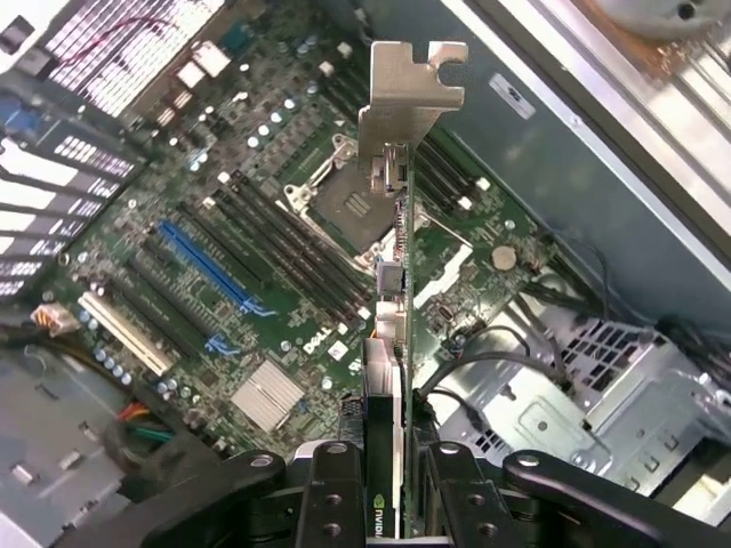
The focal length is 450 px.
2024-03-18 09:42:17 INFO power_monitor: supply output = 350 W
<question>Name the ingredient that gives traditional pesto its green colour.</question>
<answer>Basil</answer>
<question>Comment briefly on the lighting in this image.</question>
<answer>Bright, with some overexposed areas near the edges.</answer>
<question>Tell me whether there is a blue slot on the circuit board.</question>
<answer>Yes, there is a blue slot on the board.</answer>
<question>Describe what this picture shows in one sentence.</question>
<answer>A black gripper holds an NVIDIA card with a metal bracket above a green motherboard inside an open computer case.</answer>
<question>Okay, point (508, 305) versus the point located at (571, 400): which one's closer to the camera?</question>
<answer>point located at (571, 400)</answer>
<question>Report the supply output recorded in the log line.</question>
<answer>350 W</answer>
